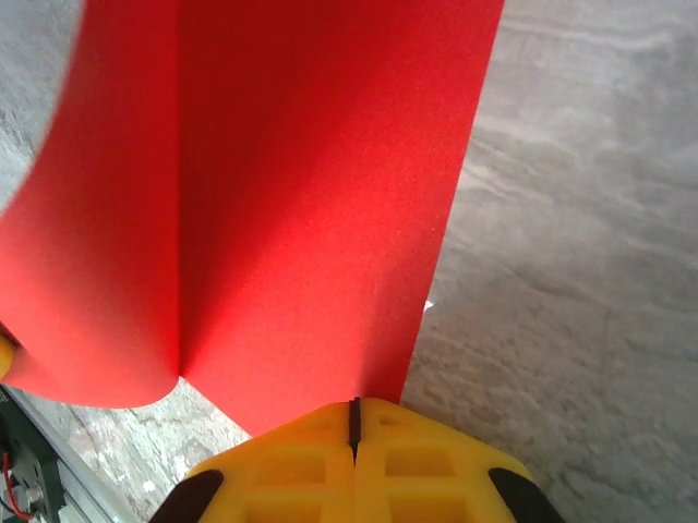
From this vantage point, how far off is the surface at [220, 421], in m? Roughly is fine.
~0.14m
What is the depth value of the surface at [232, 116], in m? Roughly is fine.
~0.10m
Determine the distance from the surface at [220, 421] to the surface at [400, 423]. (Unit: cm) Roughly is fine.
~8cm
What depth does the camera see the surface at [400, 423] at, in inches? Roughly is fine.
~3in
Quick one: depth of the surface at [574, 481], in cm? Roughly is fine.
~7cm
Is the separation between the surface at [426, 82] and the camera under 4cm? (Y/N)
N
